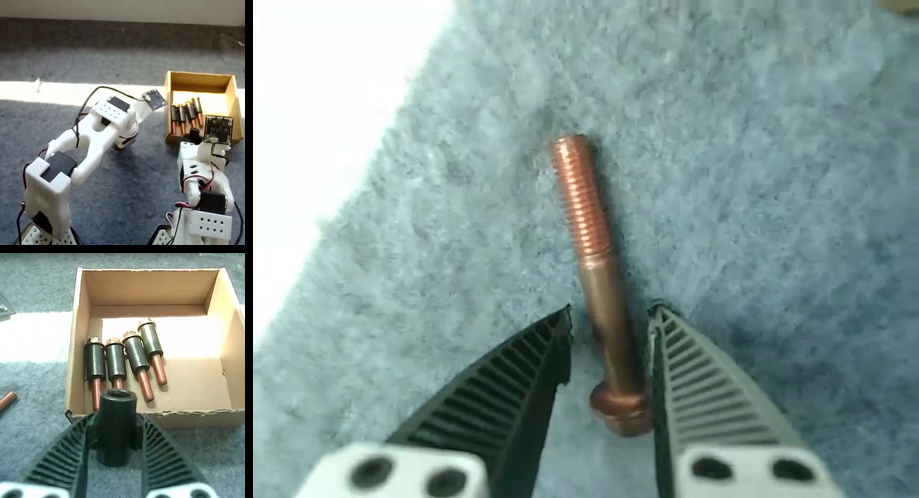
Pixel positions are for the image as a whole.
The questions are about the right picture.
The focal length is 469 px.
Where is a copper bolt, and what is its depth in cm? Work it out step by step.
Position in the image: (596, 270)
Endpoints: (575, 135), (624, 436)
Size in the image = sqrt((624 - 575)**2 + (436 - 135)**2) = 305 px
True size ~ 7.5 cm
Distance from the camera = focal length * true size / size in the image = 469 * 7.5 / 305 = 11.5 cm
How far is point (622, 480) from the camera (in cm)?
14.2
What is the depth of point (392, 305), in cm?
12.9
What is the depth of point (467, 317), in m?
0.128
